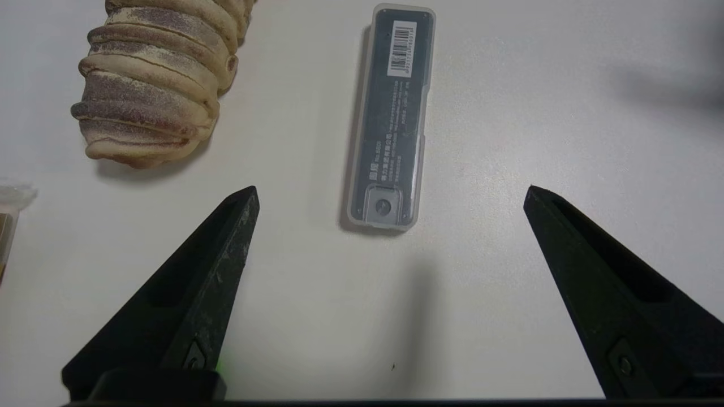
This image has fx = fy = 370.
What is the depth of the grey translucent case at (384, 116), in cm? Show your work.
Physical size ≈ 3.4 cm
Endpoints: (359, 114), (424, 120)
Apparent size = √((424 − 359)² + (120 − 114)²) = 65 px
Distance from the camera = focal length × physical size ÷ apparent size = 370 × 3.4 ÷ 65 = 19.4 cm
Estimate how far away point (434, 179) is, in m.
0.198
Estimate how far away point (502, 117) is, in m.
0.203
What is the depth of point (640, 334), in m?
0.072
